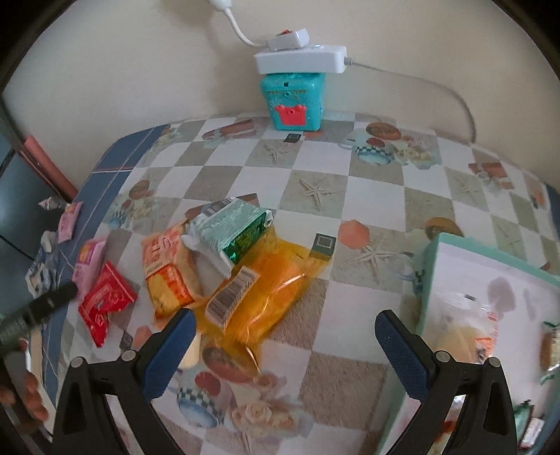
[request] Distance from camera to the point at column 183, row 135 minus distance to the orange bag at column 268, row 291: what is it? (Unit: centimetres) Round it.
[reply] 19
[request] Distance from camera to the point at column 247, row 410 minus distance to the point at column 154, row 350: what is it? (Unit: centimetres) Round it.
[reply] 7
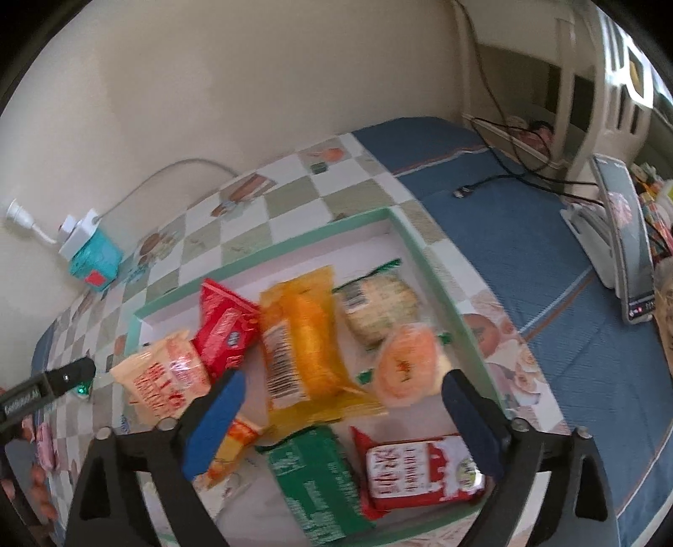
[request] Distance from camera to the round pale snack at column 381, row 307 minus distance to the peach-coloured bun at column 406, row 362: what is it? (Unit: centimetres) Round it.
[reply] 4
[request] Distance from camera to the point at column 517, row 243 minus distance to the green packet at column 316, row 480: what is it? (Unit: centimetres) Round it.
[reply] 8
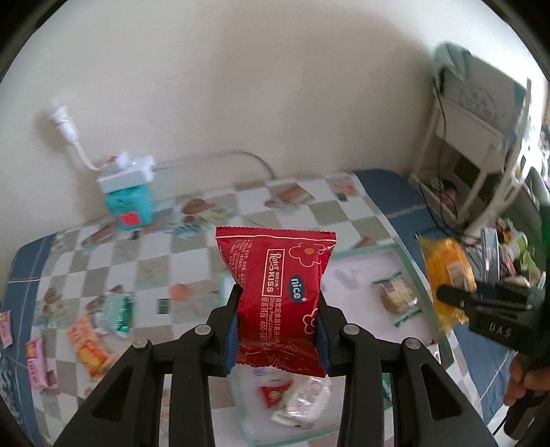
[request] Distance from camera to the point at column 359, row 312 minus distance to the red snack packet at column 278, row 292: what is it? (Unit: centimetres) Round it.
[reply] 18
